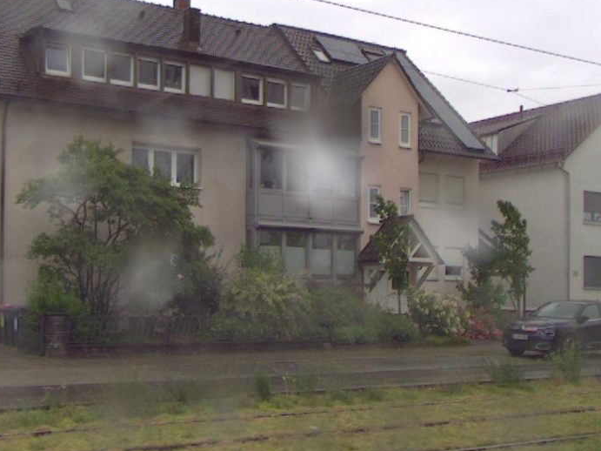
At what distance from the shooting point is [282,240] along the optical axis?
1140 inches

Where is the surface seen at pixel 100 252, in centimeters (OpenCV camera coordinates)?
(-492, 62, 2055)

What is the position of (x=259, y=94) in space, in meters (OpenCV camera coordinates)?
(-1.49, -4.34, 29.96)

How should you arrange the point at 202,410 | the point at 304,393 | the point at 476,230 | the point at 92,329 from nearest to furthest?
the point at 202,410, the point at 304,393, the point at 92,329, the point at 476,230

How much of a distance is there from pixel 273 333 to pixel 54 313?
6.36 metres

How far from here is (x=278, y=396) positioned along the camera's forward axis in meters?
11.8

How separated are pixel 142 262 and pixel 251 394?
10199mm

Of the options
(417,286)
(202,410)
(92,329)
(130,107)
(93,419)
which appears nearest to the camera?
(93,419)

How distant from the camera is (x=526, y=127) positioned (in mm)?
44043

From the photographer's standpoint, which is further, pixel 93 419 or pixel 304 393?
pixel 304 393

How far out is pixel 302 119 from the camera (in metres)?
30.0

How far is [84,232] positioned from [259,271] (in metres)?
5.42

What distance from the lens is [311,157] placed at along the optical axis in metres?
32.7

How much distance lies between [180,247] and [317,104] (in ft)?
35.2

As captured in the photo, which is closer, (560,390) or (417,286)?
(560,390)

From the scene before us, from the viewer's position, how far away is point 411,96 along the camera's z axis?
32846 millimetres

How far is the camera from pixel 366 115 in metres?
31.5

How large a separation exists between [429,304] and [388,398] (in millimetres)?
16022

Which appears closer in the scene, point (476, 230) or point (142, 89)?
point (142, 89)

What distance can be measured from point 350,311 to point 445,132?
10767 millimetres

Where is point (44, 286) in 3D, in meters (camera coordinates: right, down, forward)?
(-6.18, 1.40, 20.06)

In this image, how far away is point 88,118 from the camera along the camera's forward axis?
25504mm

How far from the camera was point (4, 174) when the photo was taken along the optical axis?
2380 cm
